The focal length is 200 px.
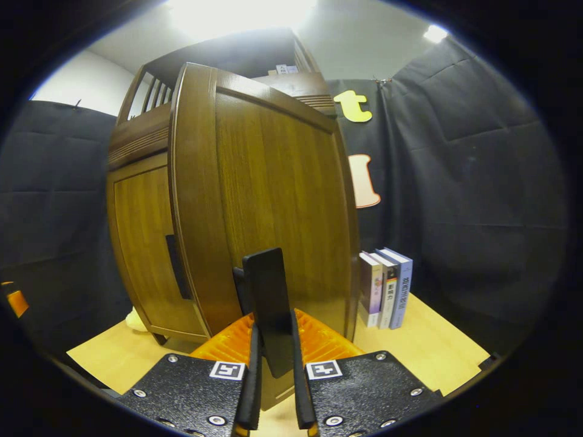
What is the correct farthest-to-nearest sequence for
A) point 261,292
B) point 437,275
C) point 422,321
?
1. point 437,275
2. point 422,321
3. point 261,292

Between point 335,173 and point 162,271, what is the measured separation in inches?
15.86

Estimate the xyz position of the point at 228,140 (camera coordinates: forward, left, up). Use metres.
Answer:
(0.162, 0.058, 0.084)

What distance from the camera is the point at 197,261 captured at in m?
0.133

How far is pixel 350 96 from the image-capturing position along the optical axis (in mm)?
943

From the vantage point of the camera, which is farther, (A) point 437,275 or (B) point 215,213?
(A) point 437,275

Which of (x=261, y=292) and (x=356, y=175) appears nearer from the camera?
(x=261, y=292)

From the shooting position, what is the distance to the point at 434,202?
651 millimetres

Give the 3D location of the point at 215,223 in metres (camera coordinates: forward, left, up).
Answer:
(0.146, 0.060, -0.004)

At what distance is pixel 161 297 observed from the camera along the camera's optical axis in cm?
33.3

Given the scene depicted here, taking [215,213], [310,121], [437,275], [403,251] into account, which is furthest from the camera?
[403,251]

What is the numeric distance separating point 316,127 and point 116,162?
453 millimetres

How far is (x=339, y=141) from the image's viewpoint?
32.9 cm

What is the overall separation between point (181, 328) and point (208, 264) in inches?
15.25

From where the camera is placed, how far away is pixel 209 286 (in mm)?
137

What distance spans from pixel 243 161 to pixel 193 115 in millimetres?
71

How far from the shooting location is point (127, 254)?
1.060 feet

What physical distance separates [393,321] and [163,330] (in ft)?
2.078

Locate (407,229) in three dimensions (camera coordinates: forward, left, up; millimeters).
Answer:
(830, -565, -58)

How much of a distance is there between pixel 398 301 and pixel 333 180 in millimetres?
403

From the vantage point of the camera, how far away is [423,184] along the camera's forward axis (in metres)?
0.707

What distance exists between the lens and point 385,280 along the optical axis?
44.2cm

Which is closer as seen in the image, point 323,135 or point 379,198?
point 323,135
